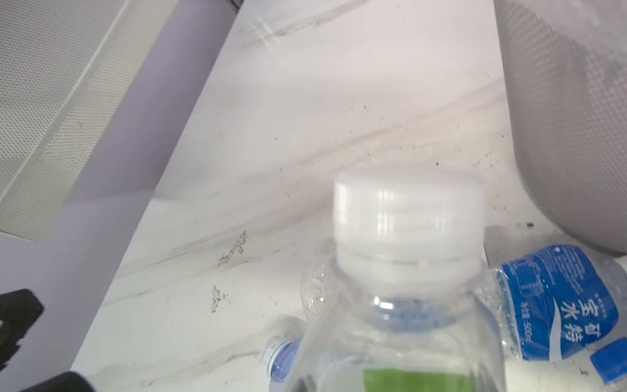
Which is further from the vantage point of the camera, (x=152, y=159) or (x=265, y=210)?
(x=152, y=159)

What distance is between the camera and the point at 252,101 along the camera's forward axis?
1.834ft

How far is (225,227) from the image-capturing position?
485 millimetres

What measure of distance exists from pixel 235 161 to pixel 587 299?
432 millimetres

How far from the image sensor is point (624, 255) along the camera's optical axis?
0.260 m

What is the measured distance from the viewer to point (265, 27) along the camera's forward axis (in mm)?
618

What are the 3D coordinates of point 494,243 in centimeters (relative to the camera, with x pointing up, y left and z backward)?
(-4.2, -17.0, -31.6)

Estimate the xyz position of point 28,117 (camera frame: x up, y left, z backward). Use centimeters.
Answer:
(8.3, 30.3, -47.2)

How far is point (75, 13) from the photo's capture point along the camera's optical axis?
495mm

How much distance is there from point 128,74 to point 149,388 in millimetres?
318

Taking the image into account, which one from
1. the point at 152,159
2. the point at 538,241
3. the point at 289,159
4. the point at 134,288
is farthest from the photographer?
the point at 152,159

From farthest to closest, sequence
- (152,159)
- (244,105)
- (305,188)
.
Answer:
(152,159)
(244,105)
(305,188)

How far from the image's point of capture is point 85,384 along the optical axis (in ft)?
0.487

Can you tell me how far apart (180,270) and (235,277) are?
0.085m

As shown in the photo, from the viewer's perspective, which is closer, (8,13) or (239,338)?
(239,338)

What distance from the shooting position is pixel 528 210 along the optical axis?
0.312 m

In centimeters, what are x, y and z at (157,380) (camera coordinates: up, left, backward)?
(-18.7, 16.2, -44.4)

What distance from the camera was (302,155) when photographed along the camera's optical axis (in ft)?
1.543

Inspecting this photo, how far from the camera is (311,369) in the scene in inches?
2.53

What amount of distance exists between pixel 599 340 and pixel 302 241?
0.294m

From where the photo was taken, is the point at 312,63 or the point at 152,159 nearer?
the point at 312,63

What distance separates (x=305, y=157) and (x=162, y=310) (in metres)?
0.238

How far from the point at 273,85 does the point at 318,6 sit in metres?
0.147
